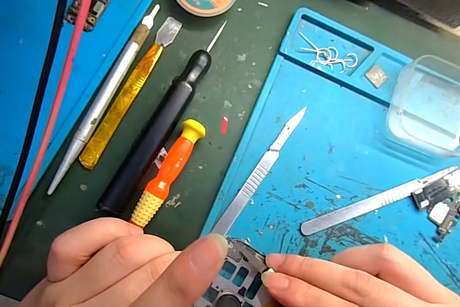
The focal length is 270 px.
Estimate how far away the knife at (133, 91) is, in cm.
18.8
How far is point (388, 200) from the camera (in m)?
0.193
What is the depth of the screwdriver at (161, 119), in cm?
18.0
